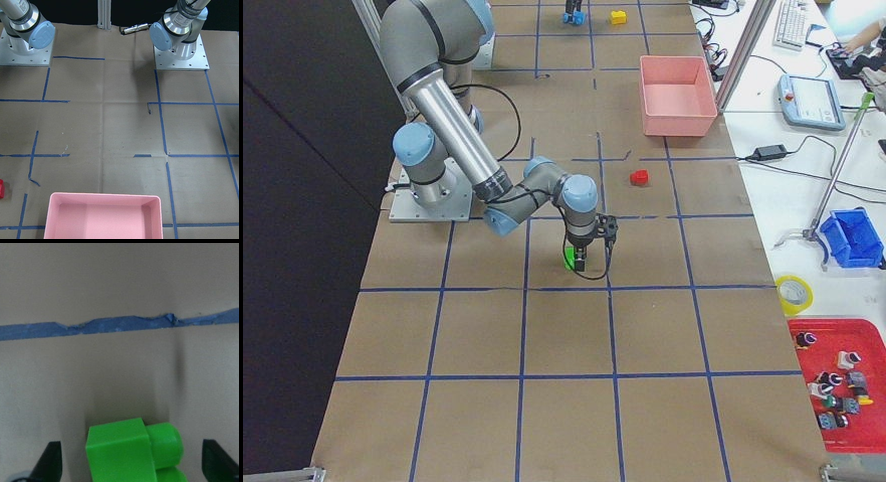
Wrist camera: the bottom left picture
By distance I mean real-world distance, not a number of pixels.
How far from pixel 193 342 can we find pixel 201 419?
0.056 metres

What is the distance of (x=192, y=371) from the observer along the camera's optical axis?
16.5cm

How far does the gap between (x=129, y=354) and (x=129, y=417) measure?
46 millimetres

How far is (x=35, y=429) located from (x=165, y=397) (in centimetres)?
9.5

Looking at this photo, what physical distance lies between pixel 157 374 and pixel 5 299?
0.380ft

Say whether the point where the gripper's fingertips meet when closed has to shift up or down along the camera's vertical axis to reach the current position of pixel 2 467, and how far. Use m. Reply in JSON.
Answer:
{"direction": "down", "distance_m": 0.019}

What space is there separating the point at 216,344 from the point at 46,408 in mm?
127

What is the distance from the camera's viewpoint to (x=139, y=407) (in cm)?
16.6

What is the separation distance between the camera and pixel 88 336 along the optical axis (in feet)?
0.521

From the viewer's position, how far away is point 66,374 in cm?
16.1

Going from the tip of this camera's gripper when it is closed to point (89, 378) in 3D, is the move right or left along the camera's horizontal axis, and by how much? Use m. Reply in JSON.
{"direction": "left", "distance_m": 0.028}

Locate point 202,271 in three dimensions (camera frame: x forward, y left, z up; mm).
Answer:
(157, -56, 62)

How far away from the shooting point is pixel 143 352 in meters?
0.162

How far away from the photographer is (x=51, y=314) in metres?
0.156

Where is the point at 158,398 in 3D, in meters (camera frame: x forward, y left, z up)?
(0.166, -0.028, -0.026)

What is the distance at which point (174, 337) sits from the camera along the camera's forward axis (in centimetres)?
16.1

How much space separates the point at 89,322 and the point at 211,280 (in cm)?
8.7

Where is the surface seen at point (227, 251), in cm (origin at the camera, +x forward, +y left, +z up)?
(15.6, -7.2, 7.4)

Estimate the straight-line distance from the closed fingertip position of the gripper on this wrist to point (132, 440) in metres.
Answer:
0.028

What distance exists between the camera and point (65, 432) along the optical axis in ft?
0.544

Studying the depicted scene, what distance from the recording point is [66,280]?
154mm

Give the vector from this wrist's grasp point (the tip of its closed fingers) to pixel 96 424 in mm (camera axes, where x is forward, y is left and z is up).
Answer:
(6, 24, 13)
